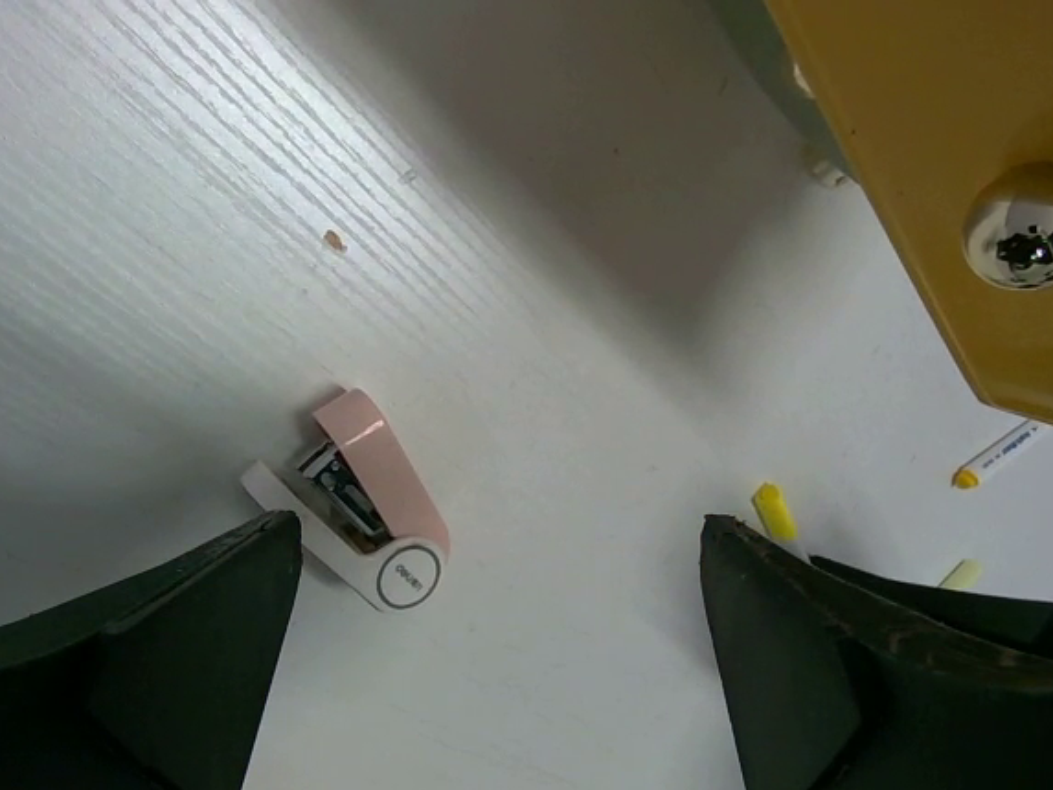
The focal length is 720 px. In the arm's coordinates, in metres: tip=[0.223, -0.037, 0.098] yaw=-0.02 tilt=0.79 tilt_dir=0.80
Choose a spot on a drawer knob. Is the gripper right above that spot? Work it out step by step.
Drawer knob: at (1037, 225)
Where the gripper would land: (370, 442)
Error right in the image ≈ 0.080 m
Error up in the image ≈ 0.061 m
Image right, in the arm's axes = (cos(yaw), sin(yaw)) = (cos(-0.02), sin(-0.02)) = (1.000, -0.020)
Image up, in the arm's axes = (-sin(yaw), cos(yaw)) = (0.020, 1.000)
Move = error right * image right + error up * image up = 0.080 * (1.000, -0.020) + 0.061 * (0.020, 1.000) = (0.081, 0.059) m
New position = tip + move = (0.223, -0.037) + (0.081, 0.059) = (0.304, 0.022) m
Distance to move = sqrt(0.081^2 + 0.059^2) = 0.100 m
Lined up (within 0.02 m)? 0.100 >= 0.02, so no
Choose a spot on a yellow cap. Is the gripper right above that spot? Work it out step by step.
Yellow cap: at (770, 506)
Where the gripper would land: (370, 442)
Error right in the image ≈ 0.204 m
Error up in the image ≈ -0.076 m
Image right, in the arm's axes = (cos(yaw), sin(yaw)) = (cos(-0.02), sin(-0.02)) = (1.000, -0.020)
Image up, in the arm's axes = (-sin(yaw), cos(yaw)) = (0.020, 1.000)
Move = error right * image right + error up * image up = 0.204 * (1.000, -0.020) + (-0.076) * (0.020, 1.000) = (0.202, -0.080) m
New position = tip + move = (0.223, -0.037) + (0.202, -0.080) = (0.425, -0.117) m
Distance to move = sqrt(0.202^2 + (-0.080)^2) = 0.217 m
Lined up (within 0.02 m)? 0.217 >= 0.02, so no
